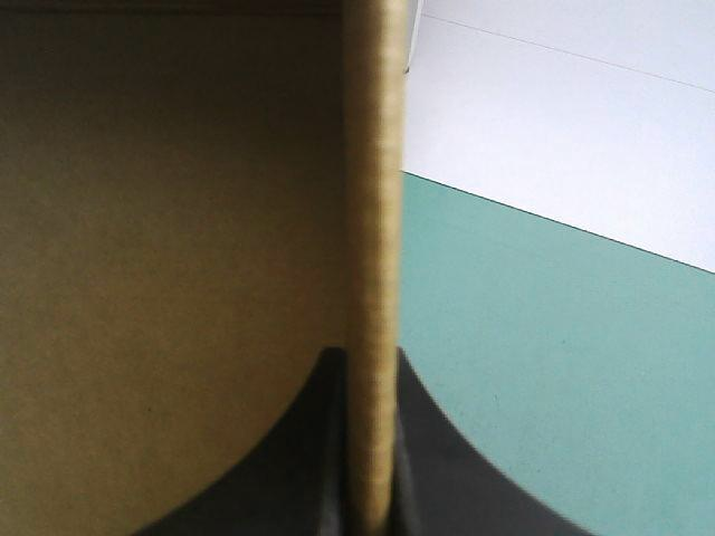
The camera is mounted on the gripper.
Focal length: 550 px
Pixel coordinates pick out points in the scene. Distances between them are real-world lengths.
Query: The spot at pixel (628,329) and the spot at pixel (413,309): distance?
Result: 200 mm
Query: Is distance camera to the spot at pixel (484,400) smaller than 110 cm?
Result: yes
